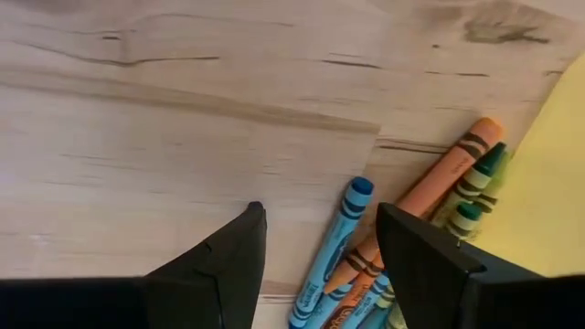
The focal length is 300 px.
- Trimming the image upward from its lower edge, which of the orange crayon at (368, 274) or the blue crayon at (358, 193) is the last to be trimmed off?
- The blue crayon
- Turn the image a quarter turn anticlockwise: which of the orange crayon at (368, 274) or the blue crayon at (358, 193) is then nearer the left-hand edge?
- The blue crayon
